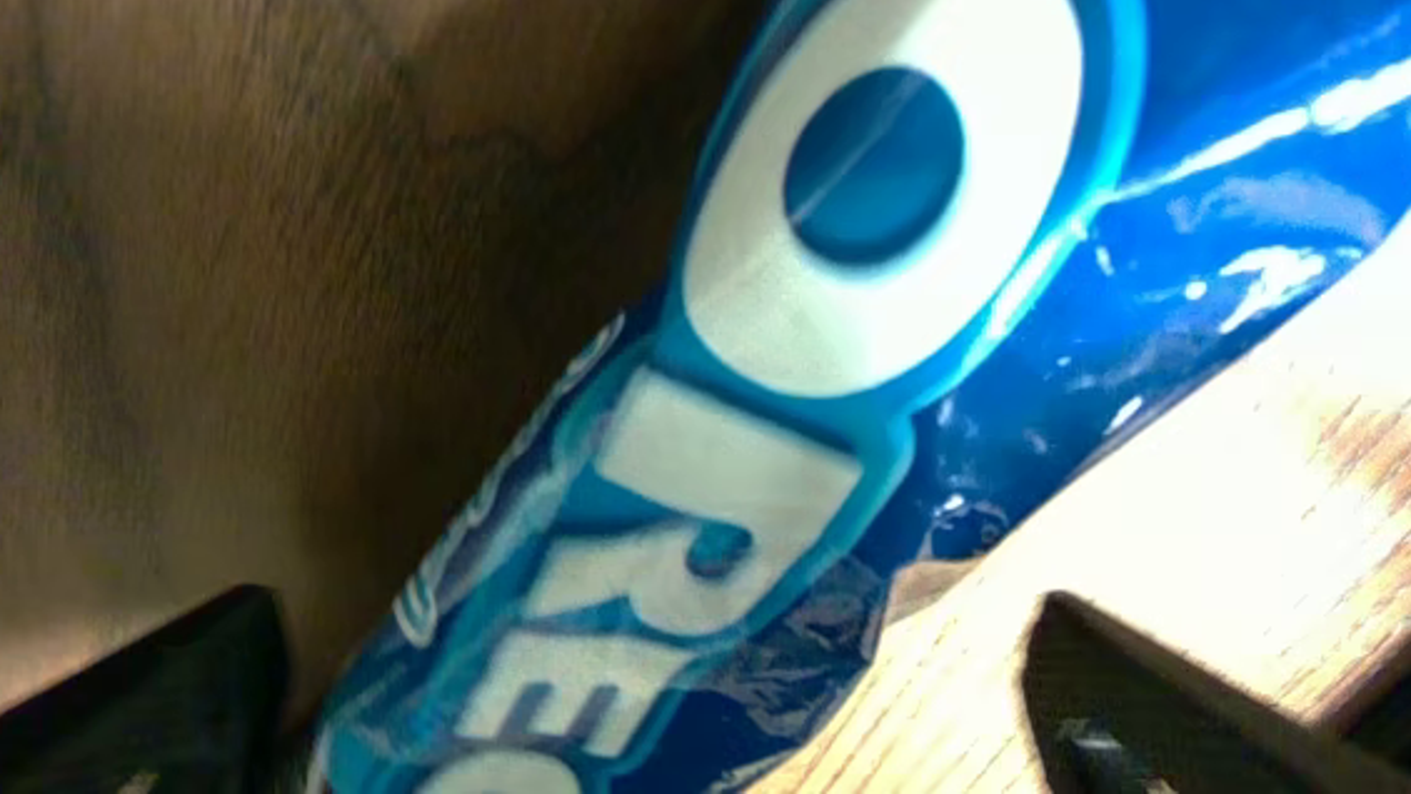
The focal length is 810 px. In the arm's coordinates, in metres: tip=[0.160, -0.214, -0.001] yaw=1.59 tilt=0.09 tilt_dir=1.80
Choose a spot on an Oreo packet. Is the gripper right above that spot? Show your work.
Oreo packet: at (1072, 141)
Going straight down, the gripper lands at: (633, 565)
Offset right in the image ≈ 0.021 m
Offset up in the image ≈ 0.063 m
Image right, in the arm's axes = (cos(yaw), sin(yaw)) = (cos(1.59), sin(1.59)) = (-0.019, 1.000)
Image up, in the arm's axes = (-sin(yaw), cos(yaw)) = (-1.000, -0.019)
Move = offset right × image right + offset up × image up = 0.021 × (-0.019, 1.000) + 0.063 × (-1.000, -0.019) = (-0.063, 0.020) m
Target = tip + move = (0.160, -0.214) + (-0.063, 0.020) = (0.097, -0.194) m
Length of the move = √((-0.063)² + 0.020²) = 0.066 m
Lined up (within 0.02 m)? 0.066 ≥ 0.02, so no
